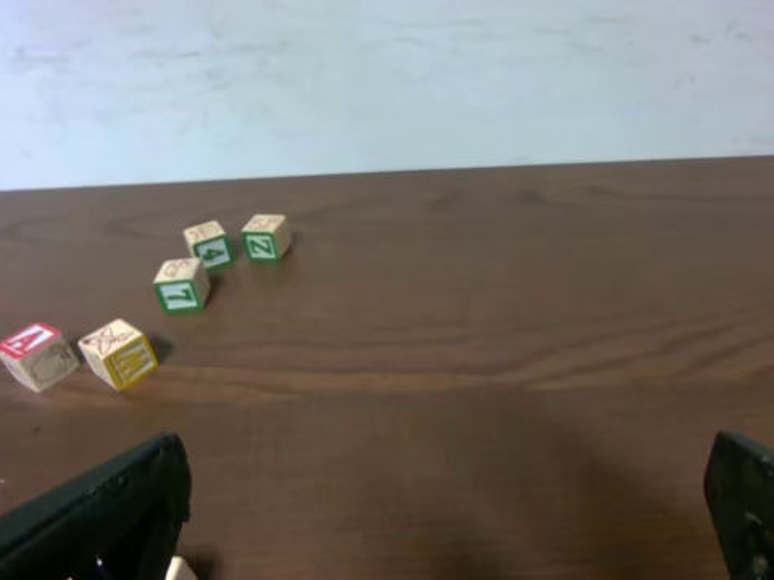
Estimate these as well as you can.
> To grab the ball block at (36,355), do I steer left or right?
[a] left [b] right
a
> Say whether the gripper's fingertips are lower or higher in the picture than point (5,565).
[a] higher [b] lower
a
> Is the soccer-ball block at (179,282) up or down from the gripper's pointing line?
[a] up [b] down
b
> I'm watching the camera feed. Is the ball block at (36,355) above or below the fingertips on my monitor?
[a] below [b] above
b
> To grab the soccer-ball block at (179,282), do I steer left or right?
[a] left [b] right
a
